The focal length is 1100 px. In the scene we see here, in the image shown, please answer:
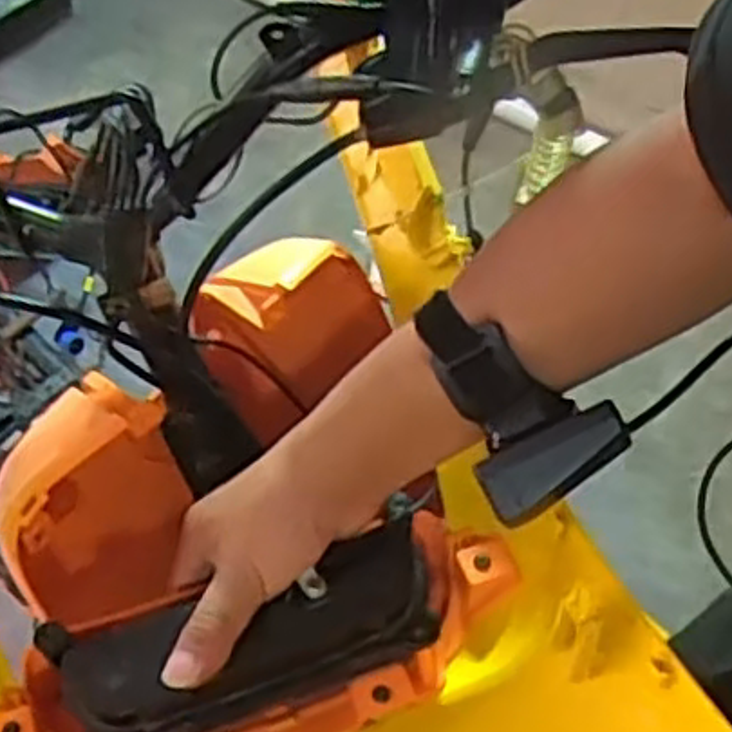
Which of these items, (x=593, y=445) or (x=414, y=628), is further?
(x=414, y=628)

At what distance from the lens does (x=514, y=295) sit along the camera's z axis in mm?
474

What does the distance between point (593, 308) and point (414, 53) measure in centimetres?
14.8

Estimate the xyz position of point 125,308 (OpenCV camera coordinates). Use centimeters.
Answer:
(-11.7, -2.8, 53.6)

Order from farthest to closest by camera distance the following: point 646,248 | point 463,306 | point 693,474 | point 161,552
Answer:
point 693,474 → point 161,552 → point 463,306 → point 646,248

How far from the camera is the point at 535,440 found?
49.5cm

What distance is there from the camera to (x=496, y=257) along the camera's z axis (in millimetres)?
485

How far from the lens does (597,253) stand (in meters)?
0.456

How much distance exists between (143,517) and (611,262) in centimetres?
37.2

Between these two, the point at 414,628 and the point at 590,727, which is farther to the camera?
the point at 414,628

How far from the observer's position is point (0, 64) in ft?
5.851

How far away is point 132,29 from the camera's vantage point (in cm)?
183.4

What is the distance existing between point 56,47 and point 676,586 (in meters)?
1.274

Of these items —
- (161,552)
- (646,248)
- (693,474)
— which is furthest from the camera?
(693,474)

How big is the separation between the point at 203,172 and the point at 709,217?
23.1cm

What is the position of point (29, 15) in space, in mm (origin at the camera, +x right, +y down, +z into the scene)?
(-531, -554, 1732)

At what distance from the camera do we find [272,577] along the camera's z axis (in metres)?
0.531

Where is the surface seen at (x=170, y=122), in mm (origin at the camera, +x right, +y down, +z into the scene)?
(-322, -403, 1816)

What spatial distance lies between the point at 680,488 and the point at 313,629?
101.3 cm

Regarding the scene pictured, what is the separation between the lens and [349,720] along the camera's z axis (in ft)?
1.826

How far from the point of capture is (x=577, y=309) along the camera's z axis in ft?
1.549

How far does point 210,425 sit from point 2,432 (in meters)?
0.722

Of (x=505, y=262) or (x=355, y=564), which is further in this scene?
(x=355, y=564)
